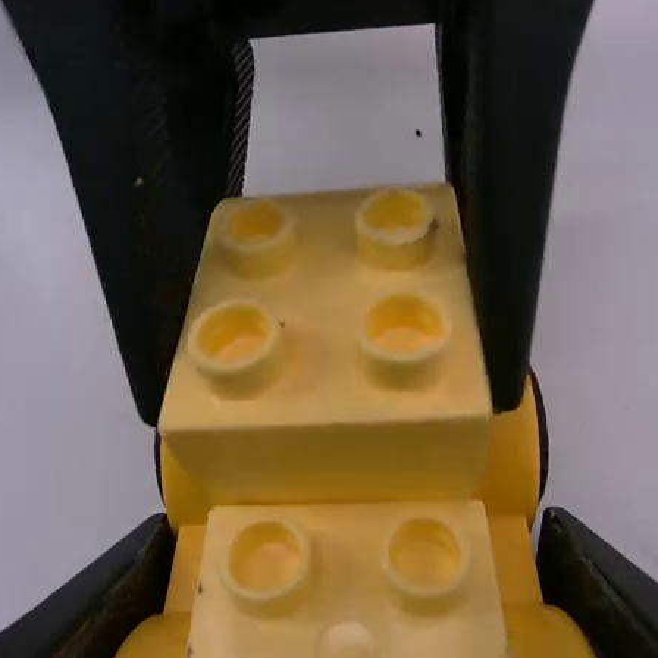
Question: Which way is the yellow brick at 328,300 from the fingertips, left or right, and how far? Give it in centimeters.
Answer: 0.4 to the left

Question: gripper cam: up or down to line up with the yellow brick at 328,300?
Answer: up

